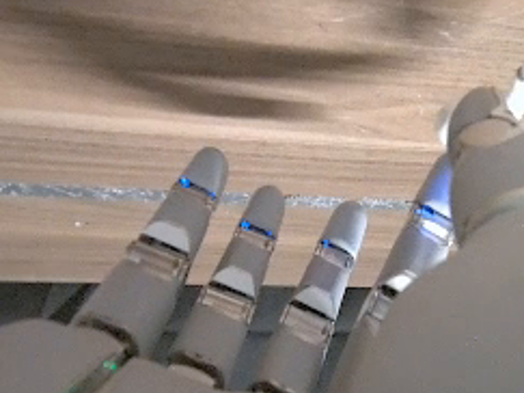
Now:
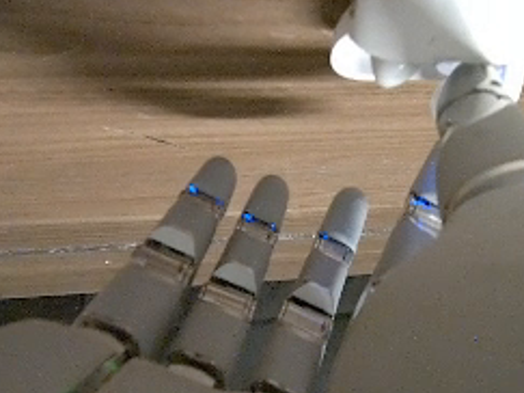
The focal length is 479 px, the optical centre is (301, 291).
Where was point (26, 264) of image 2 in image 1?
out of view
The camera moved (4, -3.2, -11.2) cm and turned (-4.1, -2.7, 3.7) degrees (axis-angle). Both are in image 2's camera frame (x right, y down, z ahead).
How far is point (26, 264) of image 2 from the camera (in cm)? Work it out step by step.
Match in image 1: out of view, so can't triangulate
Estimated depth ≈ 41.6 cm
